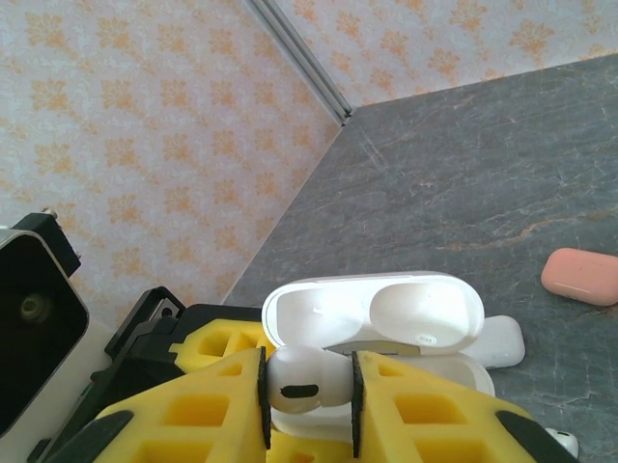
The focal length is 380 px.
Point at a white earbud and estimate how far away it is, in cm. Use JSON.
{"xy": [307, 378], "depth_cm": 8.1}
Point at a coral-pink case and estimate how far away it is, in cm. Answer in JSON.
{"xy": [582, 275], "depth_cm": 31.3}
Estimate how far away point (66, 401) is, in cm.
12.5
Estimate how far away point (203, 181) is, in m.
0.727
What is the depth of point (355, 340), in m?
0.104
